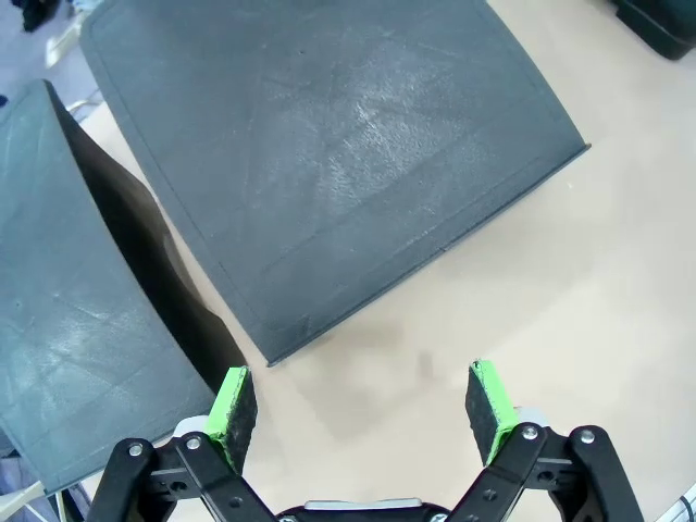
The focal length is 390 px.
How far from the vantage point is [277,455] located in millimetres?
252

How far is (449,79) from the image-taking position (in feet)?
0.600

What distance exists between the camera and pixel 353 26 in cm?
18.1

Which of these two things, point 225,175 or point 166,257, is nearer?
point 225,175

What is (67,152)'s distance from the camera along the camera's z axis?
0.184 meters

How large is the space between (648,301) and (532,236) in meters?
0.105

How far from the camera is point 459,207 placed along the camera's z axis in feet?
0.623

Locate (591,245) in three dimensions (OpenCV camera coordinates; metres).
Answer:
(0.166, -0.014, 0.233)

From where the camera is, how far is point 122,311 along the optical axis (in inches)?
7.68

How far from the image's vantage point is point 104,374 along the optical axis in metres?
0.200

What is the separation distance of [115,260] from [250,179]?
89mm

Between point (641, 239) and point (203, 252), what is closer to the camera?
point (203, 252)

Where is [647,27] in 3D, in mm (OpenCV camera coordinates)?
(258, -205, 219)

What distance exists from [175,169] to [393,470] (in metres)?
0.229

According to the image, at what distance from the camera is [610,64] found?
24.2 centimetres

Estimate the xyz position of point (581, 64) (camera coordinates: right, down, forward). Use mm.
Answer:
(187, -160, 246)

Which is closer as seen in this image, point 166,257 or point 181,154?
point 181,154

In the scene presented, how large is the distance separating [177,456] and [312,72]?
7.05 inches

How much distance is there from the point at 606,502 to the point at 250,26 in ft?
0.802

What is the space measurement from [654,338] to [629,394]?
0.144ft

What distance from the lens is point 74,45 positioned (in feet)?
4.989
